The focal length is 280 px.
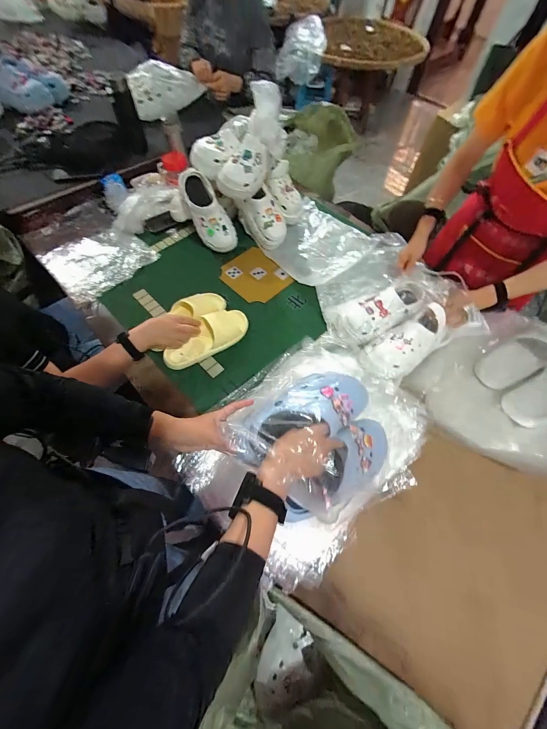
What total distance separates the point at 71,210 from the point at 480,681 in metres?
1.514

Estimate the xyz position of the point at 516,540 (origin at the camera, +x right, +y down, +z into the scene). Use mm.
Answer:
(505, 366, 589)

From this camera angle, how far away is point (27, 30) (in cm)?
126.1

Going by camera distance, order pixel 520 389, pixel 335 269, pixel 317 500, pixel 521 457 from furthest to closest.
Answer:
pixel 335 269 > pixel 520 389 > pixel 521 457 > pixel 317 500

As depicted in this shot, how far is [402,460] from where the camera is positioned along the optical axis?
61.1 cm

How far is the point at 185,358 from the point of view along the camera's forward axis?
29.14 inches

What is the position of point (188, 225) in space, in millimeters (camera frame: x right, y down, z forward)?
(-284, -465, 945)

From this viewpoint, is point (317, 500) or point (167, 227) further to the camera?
point (167, 227)

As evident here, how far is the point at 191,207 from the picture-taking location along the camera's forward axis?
0.830m

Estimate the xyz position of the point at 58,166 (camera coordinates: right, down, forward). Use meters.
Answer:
(-0.704, -0.651, 0.929)

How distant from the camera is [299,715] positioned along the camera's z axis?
660 mm

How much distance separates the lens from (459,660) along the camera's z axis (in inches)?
19.43

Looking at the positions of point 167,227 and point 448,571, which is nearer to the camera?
point 448,571

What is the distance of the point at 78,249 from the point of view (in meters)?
0.904

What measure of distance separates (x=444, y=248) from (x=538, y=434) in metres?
0.654

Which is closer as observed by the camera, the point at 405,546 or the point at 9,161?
the point at 405,546

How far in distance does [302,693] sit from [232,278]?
1141 mm

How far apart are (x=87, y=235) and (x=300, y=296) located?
72.7cm

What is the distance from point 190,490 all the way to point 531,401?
79.1 cm

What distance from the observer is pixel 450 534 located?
2.018ft

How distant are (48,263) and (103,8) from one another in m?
1.459

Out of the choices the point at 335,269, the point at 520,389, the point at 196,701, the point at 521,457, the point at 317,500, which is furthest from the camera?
the point at 335,269

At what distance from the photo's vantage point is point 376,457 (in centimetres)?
52.0
